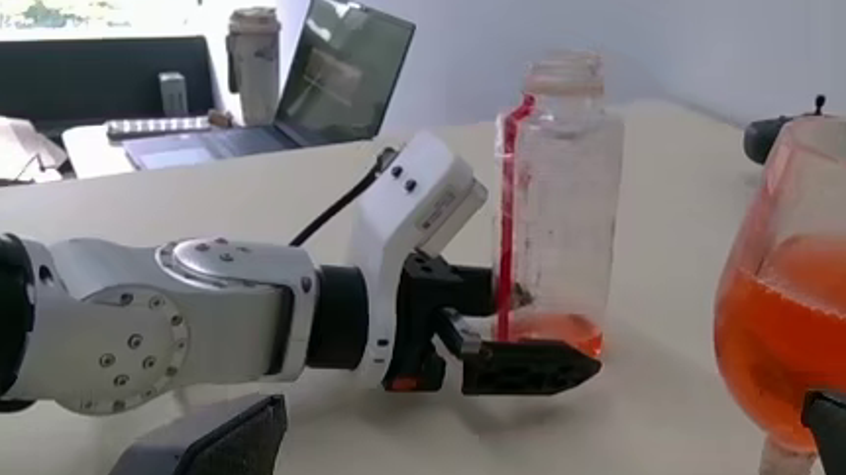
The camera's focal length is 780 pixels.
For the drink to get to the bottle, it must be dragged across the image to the left.
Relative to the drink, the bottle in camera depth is farther.
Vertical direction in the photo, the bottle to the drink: down.
